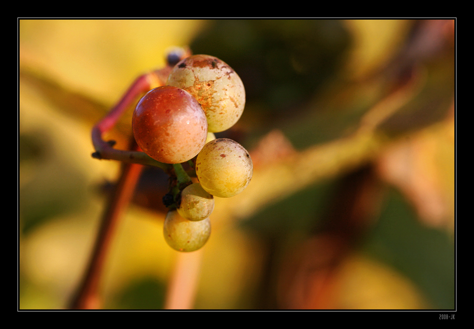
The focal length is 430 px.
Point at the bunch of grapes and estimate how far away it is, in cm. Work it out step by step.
Location: (194, 143)
Endpoints: (193, 250), (196, 54)
Apparent span = √((196 - 193)² + (250 - 54)²) = 196 px
Actual span ≈ 3.9 cm
Distance from the camera = focal length × actual span / apparent span = 430 × 3.9 / 196 = 8.6 cm
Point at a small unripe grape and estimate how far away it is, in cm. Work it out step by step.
Location: (212, 88)
Endpoints: (185, 58), (238, 119)
Apparent span = √((238 - 185)² + (119 - 58)²) = 81 px
Actual span ≈ 1.7 cm
Distance from the camera = focal length × actual span / apparent span = 430 × 1.7 / 81 = 9.0 cm
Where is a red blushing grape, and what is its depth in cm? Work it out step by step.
Location: (170, 125)
Endpoints: (147, 92), (191, 158)
Apparent span = √((191 - 147)² + (158 - 92)²) = 79 px
Actual span ≈ 1.5 cm
Distance from the camera = focal length × actual span / apparent span = 430 × 1.5 / 79 = 8.2 cm
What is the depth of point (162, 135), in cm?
8.0
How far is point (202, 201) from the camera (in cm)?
8.5
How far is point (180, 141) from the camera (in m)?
0.080
